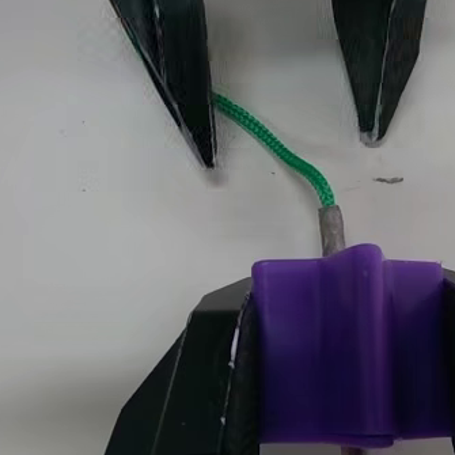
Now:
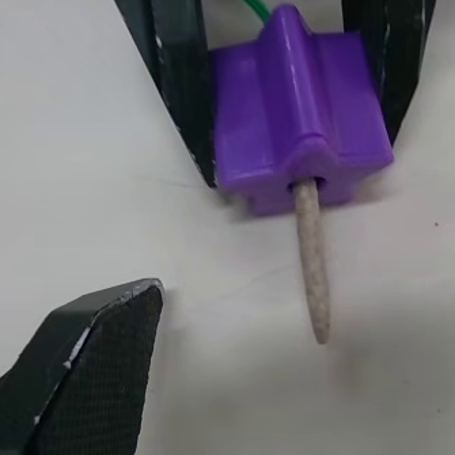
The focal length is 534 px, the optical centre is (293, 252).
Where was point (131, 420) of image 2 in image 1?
on the gripper
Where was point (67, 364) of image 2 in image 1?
on the gripper
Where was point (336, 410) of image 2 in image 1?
out of view
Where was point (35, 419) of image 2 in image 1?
on the gripper
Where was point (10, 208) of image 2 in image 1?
out of view
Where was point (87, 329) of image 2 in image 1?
on the gripper
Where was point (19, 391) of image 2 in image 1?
on the gripper
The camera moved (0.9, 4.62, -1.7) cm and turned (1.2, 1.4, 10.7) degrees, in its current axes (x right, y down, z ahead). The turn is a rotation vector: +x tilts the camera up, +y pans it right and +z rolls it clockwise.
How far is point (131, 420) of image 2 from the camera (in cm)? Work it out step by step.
Same point in image 1: it moves with the camera, so can't triangulate
Depth ≈ 8.8 cm
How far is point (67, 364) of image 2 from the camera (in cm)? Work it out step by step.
Same point in image 1: it moves with the camera, so can't triangulate
Depth ≈ 6.6 cm
